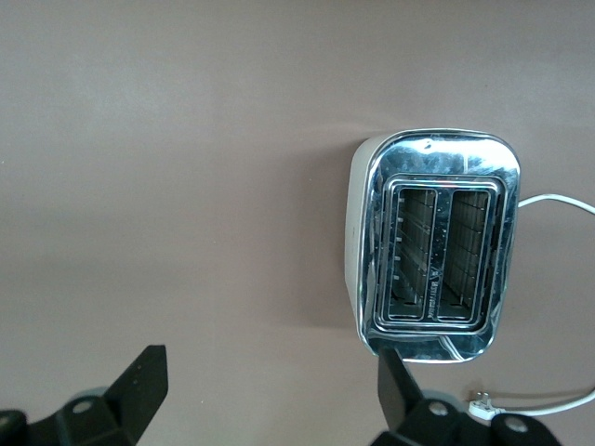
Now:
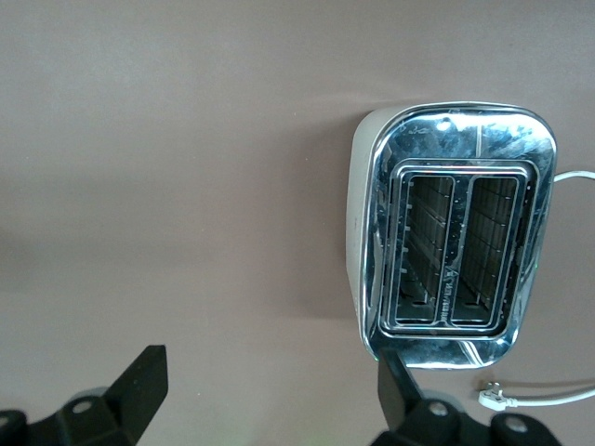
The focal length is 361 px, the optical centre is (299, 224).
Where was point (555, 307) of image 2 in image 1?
[536, 319]
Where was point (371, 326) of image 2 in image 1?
[367, 321]
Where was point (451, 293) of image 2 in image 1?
[436, 290]
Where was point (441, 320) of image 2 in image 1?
[428, 315]
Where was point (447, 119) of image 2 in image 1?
[430, 142]
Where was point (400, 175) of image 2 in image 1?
[391, 187]
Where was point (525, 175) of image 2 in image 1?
[495, 189]
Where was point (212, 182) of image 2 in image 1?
[225, 198]
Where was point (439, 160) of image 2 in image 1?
[423, 175]
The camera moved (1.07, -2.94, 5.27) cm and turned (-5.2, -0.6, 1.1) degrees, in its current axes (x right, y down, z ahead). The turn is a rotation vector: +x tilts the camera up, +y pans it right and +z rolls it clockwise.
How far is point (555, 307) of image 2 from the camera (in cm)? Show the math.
Match in image 1: (536, 319)
Lens distortion: small
With the camera's turn undone = (536, 319) rotated by (5.2, 0.6, -1.1) degrees = (538, 281)
Parallax in y = 281 - 307 = -26 px
Pixels from centre = 281 - 224 = 57 px
Depth = (focal length * move down - pixels from centre * move ahead) / parallax = (361 * (-2.94) - 57 * 5.27) / (-26) = (-1061.34 - 300.39) / (-26) = -1361.73 / (-26) = 52.4 cm
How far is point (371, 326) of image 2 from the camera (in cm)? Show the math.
Match in image 1: (367, 321)
Lens distortion: small
With the camera's turn undone = (367, 321) rotated by (5.2, 0.6, -1.1) degrees = (371, 285)
Parallax in y = 285 - 326 = -41 px
Pixels from centre = 285 - 224 = 61 px
Depth = (focal length * move down - pixels from centre * move ahead) / parallax = (361 * (-2.94) - 61 * 5.27) / (-41) = (-1061.34 - 321.47) / (-41) = -1382.81 / (-41) = 33.7 cm
